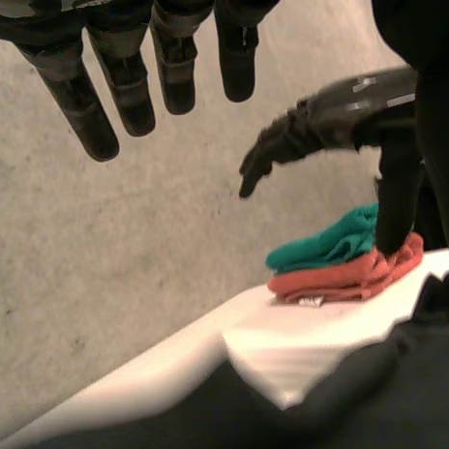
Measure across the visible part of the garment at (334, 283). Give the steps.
Real size ≈ 24.3 cm
Edge pixels: (283, 300), (422, 255)
Apparent size = sqrt((422 - 283)^2 + (300 - 255)^2) = 146 px
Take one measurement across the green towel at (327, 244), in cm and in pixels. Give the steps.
Real size ≈ 5.5 cm
Edge pixels: (321, 231), (337, 263)
Apparent size = sqrt((337 - 321)^2 + (263 - 231)^2) = 36 px
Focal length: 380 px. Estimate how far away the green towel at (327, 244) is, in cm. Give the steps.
Depth = focal length * real size / apparent size = 380 * 5.5 / 36 = 58.1 cm
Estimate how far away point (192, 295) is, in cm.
84.5
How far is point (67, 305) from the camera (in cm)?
65.0
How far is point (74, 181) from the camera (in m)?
0.706
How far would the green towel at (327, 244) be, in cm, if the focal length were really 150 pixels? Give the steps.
Depth = focal length * real size / apparent size = 150 * 5.5 / 36 = 22.9 cm
